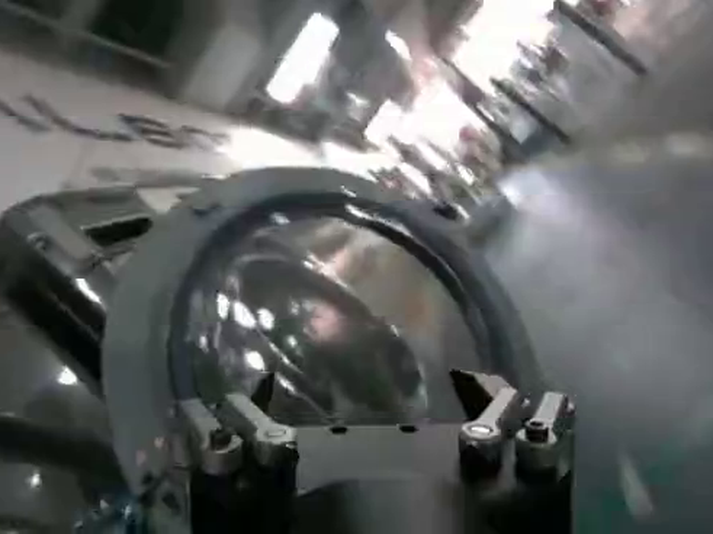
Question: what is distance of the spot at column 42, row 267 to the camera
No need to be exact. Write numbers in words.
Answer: Fifty-nine centimetres.

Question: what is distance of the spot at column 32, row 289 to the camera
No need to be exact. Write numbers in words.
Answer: Fifty-eight centimetres.

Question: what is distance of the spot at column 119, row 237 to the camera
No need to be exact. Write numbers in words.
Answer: Sixty-nine centimetres.

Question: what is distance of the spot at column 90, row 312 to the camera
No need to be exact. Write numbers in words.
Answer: Fifty-seven centimetres.

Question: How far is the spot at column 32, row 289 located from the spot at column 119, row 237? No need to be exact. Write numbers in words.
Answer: Fourteen centimetres.

